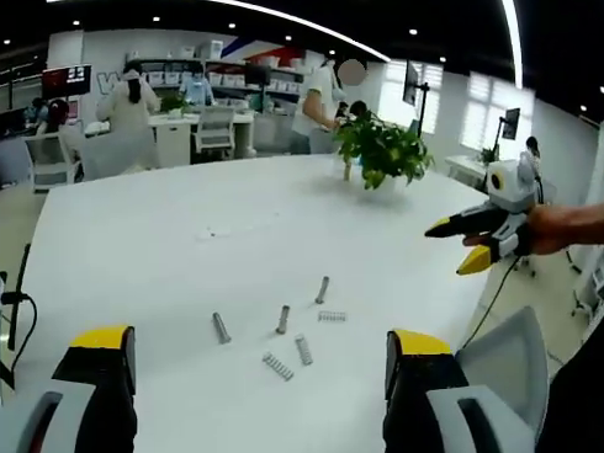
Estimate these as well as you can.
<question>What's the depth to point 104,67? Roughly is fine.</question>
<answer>Relative to the camera, point 104,67 sits at a depth of 11 feet.</answer>
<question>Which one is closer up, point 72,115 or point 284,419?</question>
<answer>Of point 72,115 and point 284,419, nearest the camera position is point 284,419.</answer>
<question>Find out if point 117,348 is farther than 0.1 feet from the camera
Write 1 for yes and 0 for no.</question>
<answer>1</answer>
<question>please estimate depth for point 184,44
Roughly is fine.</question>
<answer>As far as I can tell, point 184,44 is 14 feet from the camera.</answer>
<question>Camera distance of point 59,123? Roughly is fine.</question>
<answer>Point 59,123 is at a depth of 4 feet.</answer>
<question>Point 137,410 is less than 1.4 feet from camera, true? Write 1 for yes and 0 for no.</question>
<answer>1</answer>
